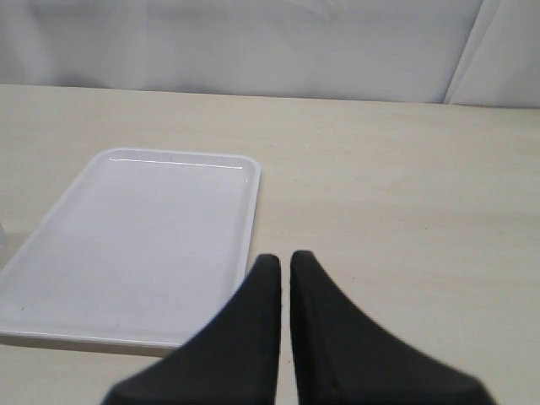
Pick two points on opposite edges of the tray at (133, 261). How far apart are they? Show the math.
Actual span ≈ 19.8 cm
Edge pixels: (27, 239), (247, 255)
Span in the image = √((247 − 27)² + (255 − 239)²) = 221 px
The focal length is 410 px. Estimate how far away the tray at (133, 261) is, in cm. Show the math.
Distance from the camera = focal length × actual span ÷ span in the image = 410 × 19.8 ÷ 221 = 36.7 cm
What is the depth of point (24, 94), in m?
0.643
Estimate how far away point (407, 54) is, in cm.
63.6
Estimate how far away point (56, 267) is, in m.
0.356
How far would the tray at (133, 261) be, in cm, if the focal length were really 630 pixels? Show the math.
Distance from the camera = focal length × actual span ÷ span in the image = 630 × 19.8 ÷ 221 = 56.4 cm
